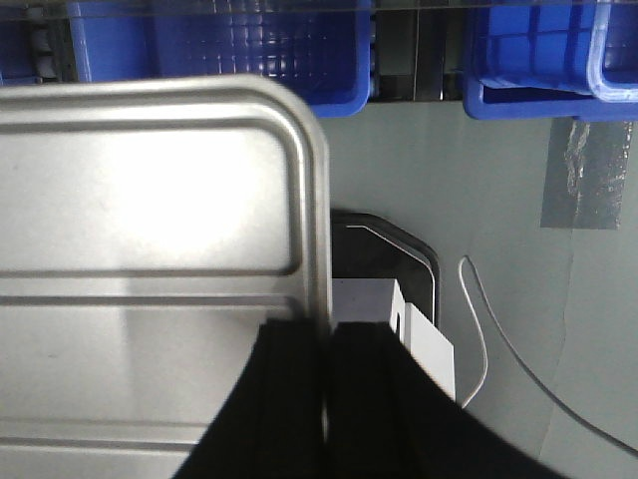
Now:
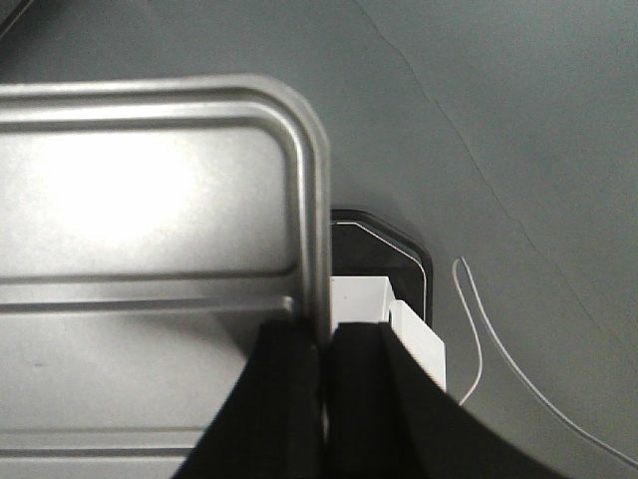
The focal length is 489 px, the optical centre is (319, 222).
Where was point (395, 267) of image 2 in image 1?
[404, 270]
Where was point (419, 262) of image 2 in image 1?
[427, 264]
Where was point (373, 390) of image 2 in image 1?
on the gripper
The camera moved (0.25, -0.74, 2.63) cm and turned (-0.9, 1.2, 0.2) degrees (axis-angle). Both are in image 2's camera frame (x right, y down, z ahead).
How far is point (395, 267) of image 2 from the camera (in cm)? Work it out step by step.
Same point in image 1: (404, 270)
Lens distortion: small
Without the rotation = (404, 270) rotated by (0.9, -1.2, -0.2) degrees = (394, 262)
Shift in y = 262 − 267 = -5 px, too small to triangulate
Estimated depth ≈ 96.7 cm
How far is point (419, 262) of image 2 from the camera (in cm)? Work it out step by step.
Same point in image 1: (427, 264)
Lens distortion: small
Without the rotation = (427, 264) rotated by (0.9, -1.2, -0.2) degrees = (416, 256)
Shift in y = 256 − 262 = -6 px, too small to triangulate
Estimated depth ≈ 99.1 cm
